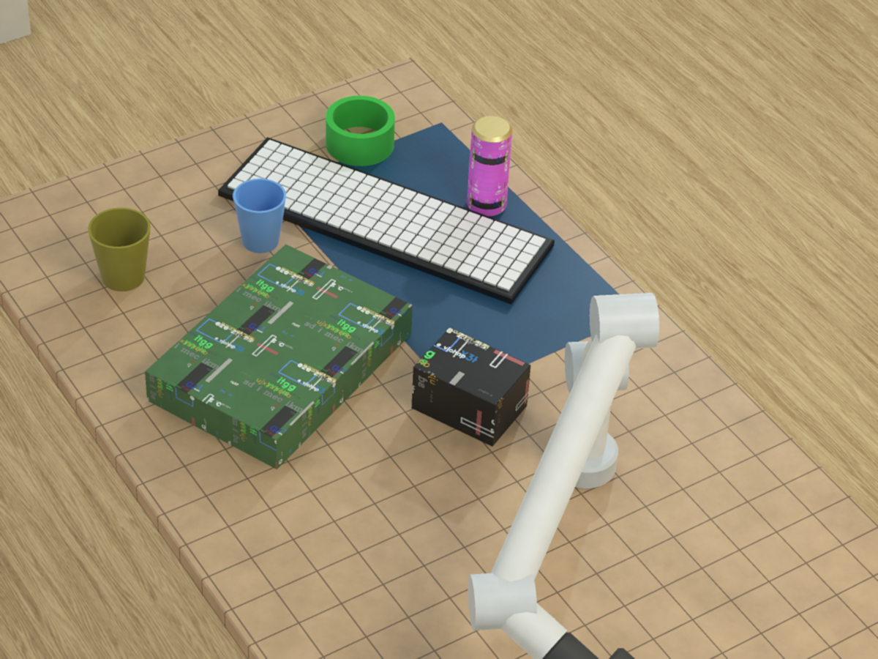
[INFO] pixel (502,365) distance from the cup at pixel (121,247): 0.5 m
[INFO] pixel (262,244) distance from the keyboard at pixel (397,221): 0.2 m
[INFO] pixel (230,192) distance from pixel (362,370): 0.4 m
